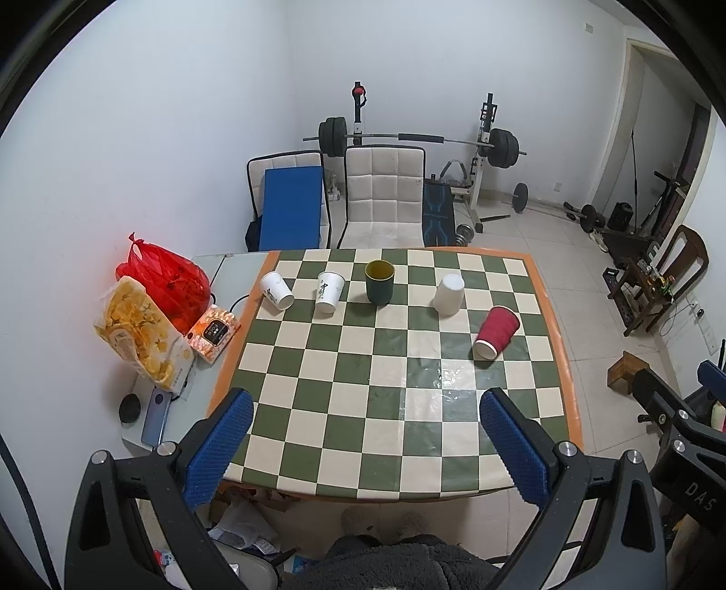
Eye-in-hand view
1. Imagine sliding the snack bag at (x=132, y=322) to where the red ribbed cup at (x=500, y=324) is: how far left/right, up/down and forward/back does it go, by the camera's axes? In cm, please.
78.1 to the right, then 0.8 down, then 15.9 forward
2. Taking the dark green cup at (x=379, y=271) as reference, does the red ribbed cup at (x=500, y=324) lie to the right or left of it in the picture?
right
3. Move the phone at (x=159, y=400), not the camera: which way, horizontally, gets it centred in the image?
right
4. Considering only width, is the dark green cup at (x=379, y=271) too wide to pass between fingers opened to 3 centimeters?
Yes.
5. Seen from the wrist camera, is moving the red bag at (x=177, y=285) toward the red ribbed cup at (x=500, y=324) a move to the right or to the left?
right
